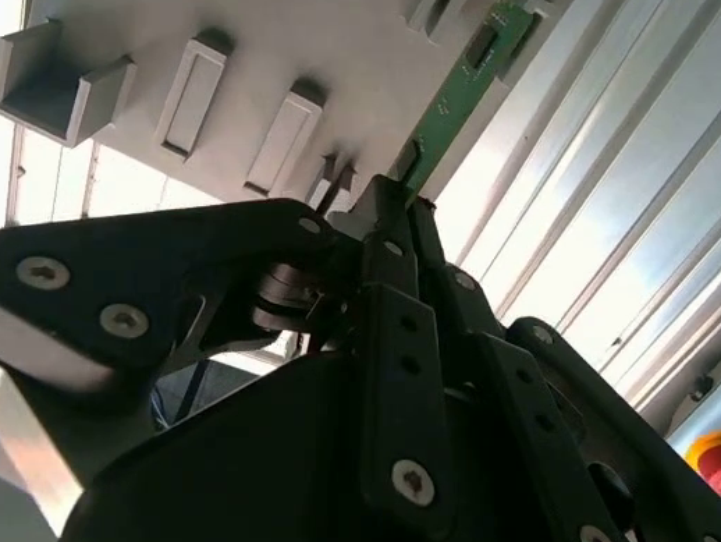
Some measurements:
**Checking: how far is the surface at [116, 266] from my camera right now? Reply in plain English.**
The scene depth at the surface at [116, 266] is 8.2 centimetres.

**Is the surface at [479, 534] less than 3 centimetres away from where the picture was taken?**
no

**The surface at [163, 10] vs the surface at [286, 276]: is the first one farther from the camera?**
yes

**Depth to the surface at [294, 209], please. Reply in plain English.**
From the viewpoint of this photo, the surface at [294, 209] is 12.0 centimetres away.

